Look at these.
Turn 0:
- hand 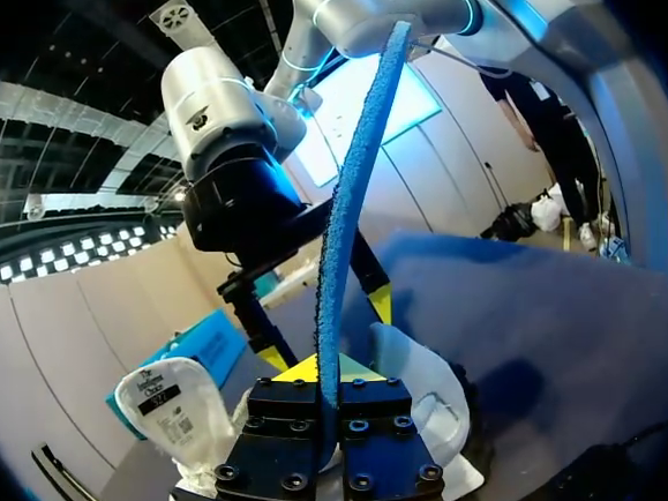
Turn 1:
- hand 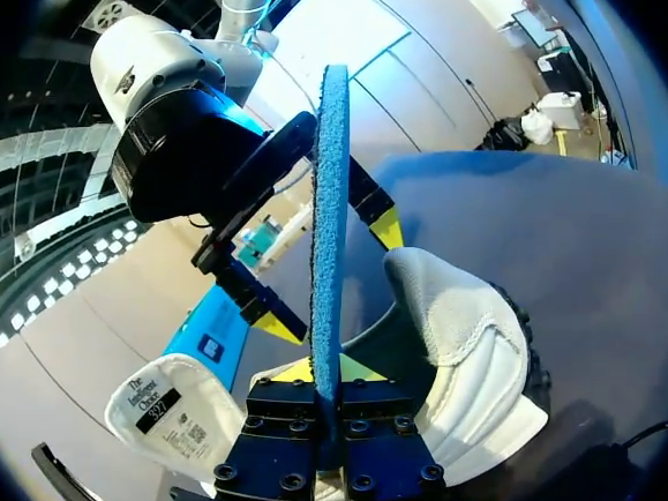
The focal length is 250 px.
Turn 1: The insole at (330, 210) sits 0.072 m from the camera.
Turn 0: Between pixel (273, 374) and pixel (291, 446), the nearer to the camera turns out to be pixel (291, 446).
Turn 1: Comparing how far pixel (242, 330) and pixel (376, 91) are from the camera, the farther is pixel (376, 91).
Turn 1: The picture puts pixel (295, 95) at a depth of 1.389 m.
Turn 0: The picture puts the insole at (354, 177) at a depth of 0.070 m.
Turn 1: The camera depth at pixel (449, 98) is 1.671 m.
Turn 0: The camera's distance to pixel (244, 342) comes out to 0.676 m.
